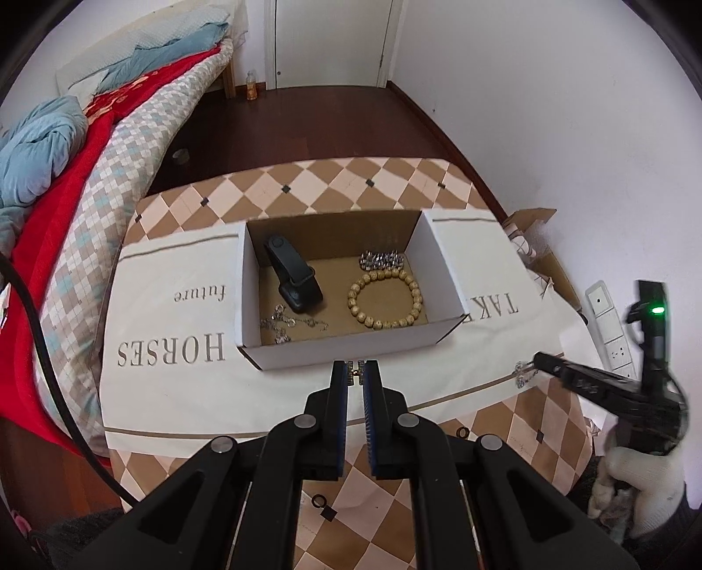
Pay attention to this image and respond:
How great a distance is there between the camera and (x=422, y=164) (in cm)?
41.5

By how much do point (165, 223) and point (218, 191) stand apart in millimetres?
92

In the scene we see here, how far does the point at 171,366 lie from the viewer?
22.2 centimetres

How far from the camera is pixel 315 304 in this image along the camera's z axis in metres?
0.265

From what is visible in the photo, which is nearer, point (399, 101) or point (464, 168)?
point (464, 168)

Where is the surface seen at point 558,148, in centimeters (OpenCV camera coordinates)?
(68.2, -49.6, 59.3)

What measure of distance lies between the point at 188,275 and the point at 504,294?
1.277ft

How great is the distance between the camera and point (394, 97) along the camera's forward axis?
63.46 inches

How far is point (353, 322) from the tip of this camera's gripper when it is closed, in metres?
0.138

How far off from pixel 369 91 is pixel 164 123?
1.694 meters

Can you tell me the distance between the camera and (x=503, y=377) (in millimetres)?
257

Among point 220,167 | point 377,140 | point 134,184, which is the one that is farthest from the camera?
point 377,140

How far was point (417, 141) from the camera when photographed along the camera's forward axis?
128.4 cm

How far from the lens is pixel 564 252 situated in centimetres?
68.9

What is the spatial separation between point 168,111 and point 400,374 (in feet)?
2.918

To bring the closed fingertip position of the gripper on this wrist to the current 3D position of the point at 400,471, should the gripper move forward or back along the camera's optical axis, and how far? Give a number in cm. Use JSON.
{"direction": "back", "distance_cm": 6.5}

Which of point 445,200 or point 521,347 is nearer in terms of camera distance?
point 521,347

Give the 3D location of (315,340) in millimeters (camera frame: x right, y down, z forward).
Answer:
(-26, 30, 184)

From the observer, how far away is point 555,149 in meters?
0.606

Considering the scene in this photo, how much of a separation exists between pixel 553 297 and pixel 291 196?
75.6 cm

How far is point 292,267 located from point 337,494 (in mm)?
208

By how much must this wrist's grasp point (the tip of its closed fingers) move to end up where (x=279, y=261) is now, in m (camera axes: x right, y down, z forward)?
(-0.065, -0.067, 0.103)

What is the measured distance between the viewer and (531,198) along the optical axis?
79.4cm

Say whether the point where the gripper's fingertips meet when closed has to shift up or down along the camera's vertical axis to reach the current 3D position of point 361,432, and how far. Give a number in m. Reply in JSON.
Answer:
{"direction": "down", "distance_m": 0.086}

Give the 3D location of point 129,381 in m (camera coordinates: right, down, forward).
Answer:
(-0.241, 0.091, 0.204)

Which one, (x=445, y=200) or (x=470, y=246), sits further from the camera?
(x=445, y=200)

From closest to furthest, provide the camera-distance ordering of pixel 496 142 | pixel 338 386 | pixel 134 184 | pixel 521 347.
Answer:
pixel 338 386
pixel 521 347
pixel 134 184
pixel 496 142
